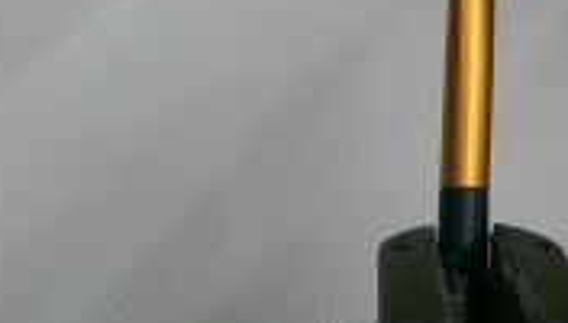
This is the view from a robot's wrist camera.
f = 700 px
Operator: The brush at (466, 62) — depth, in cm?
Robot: about 9.0cm
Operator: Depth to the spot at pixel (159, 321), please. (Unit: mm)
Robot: about 192mm
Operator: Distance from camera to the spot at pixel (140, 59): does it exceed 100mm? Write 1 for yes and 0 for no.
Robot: 1
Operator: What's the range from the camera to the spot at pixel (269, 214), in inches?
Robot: about 8.1in
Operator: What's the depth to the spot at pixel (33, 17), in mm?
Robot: about 241mm
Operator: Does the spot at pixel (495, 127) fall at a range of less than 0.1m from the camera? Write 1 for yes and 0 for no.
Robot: 0
